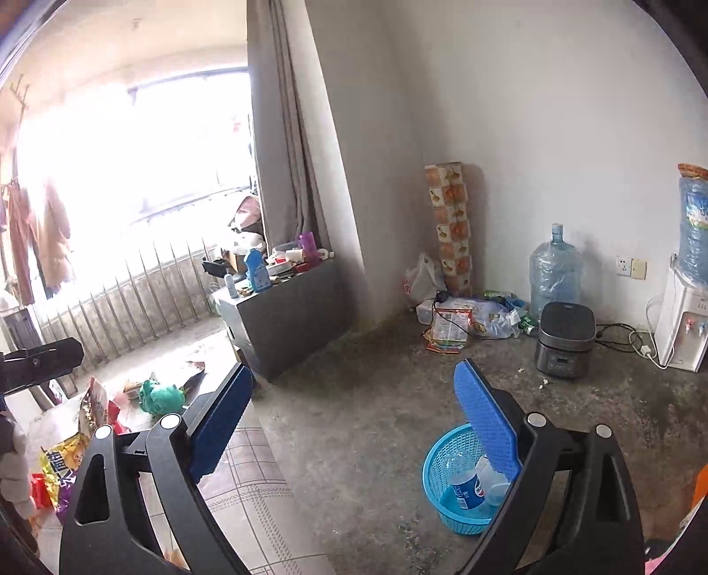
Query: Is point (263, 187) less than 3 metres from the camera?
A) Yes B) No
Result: A)
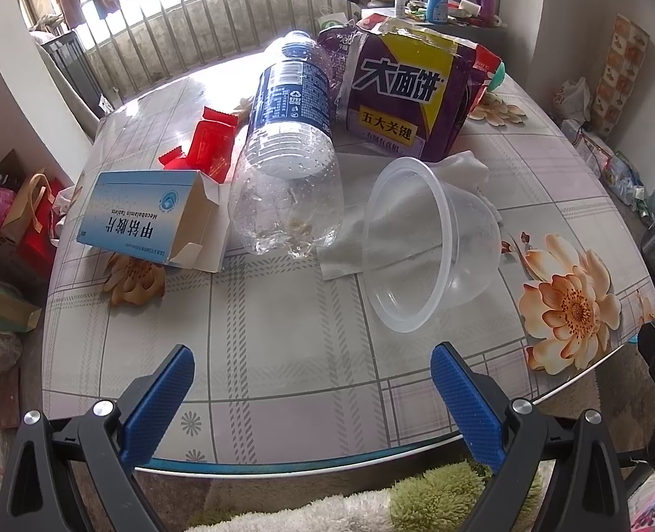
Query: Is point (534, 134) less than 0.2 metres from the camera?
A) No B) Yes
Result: A)
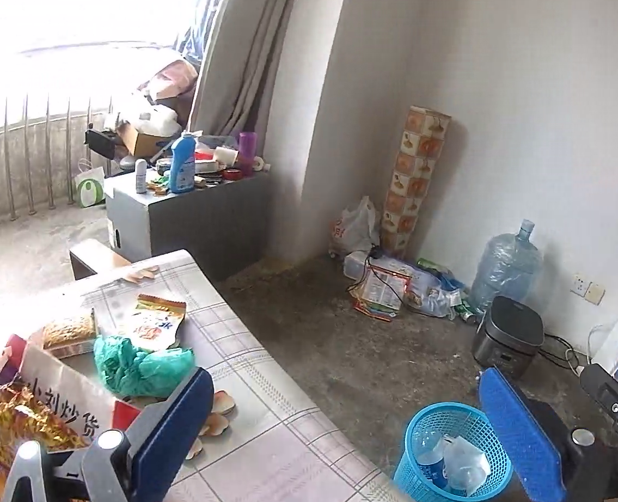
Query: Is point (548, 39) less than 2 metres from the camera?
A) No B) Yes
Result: B)
